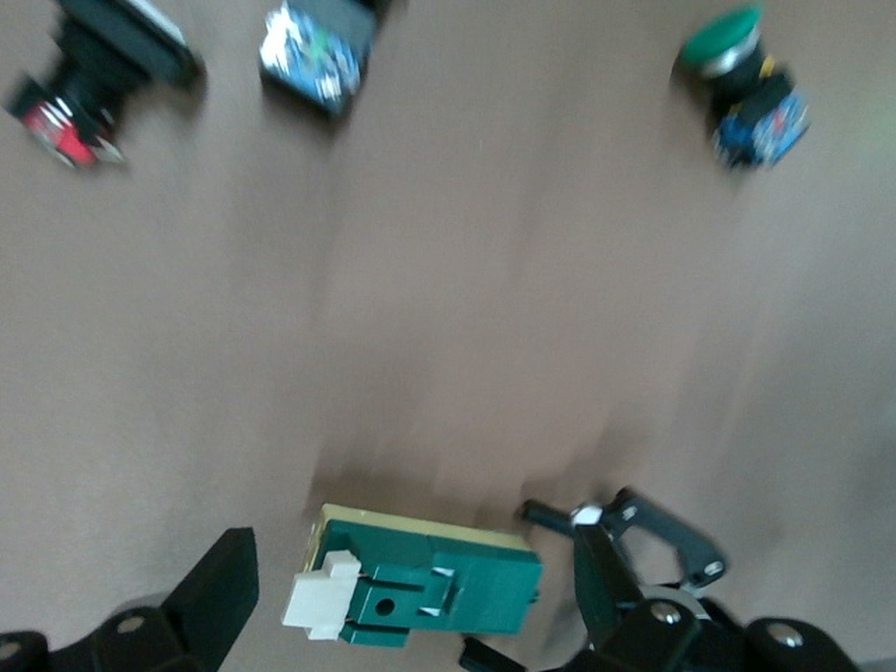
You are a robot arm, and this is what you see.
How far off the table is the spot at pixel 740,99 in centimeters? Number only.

1.9

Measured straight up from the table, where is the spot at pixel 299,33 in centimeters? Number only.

2.9

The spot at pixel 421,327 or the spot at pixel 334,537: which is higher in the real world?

spot at pixel 334,537

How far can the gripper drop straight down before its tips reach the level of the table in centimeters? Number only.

11.3

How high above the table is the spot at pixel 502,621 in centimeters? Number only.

3.1

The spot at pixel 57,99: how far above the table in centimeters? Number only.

1.9

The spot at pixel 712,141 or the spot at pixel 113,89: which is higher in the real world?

spot at pixel 113,89

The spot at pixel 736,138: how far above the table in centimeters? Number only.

1.5

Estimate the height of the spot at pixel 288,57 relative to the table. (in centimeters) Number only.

2.7

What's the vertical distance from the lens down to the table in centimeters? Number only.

25.6

